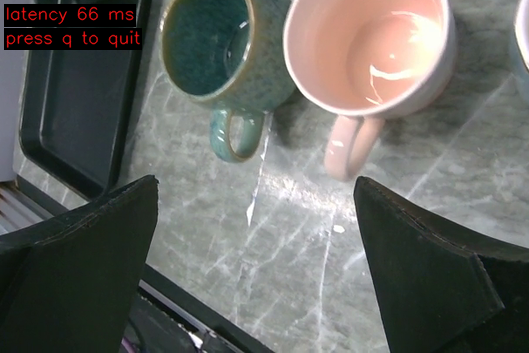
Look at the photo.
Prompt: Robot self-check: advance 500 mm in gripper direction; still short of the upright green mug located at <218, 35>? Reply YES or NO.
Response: NO.

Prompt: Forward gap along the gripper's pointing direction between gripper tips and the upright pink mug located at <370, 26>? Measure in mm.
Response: 146 mm.

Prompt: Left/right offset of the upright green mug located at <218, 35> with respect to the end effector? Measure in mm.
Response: 40 mm to the left.

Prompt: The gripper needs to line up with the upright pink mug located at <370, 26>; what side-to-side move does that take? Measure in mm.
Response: 80 mm to the right.

